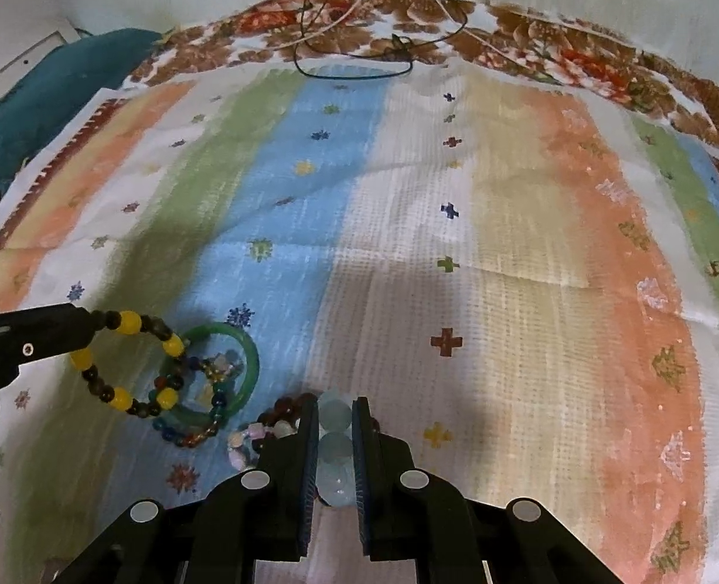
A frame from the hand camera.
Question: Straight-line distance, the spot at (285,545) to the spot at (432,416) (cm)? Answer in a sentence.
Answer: A string stretched from the spot at (285,545) to the spot at (432,416) would measure 14.7 cm.

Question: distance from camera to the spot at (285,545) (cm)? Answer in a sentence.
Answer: Measured from the camera, the spot at (285,545) is 6.0 cm away.

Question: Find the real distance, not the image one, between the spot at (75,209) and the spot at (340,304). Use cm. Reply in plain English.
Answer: Straight-line distance, the spot at (75,209) to the spot at (340,304): 38.0 cm.

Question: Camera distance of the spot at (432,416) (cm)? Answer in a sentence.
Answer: The camera sees the spot at (432,416) at a depth of 19.4 cm.

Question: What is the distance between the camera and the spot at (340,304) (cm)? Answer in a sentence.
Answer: Relative to the camera, the spot at (340,304) sits at a depth of 24.1 cm.

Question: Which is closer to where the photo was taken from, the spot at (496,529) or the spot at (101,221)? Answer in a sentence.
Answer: Weighing the spot at (496,529) against the spot at (101,221) for camera distance, the nearer is the spot at (496,529).

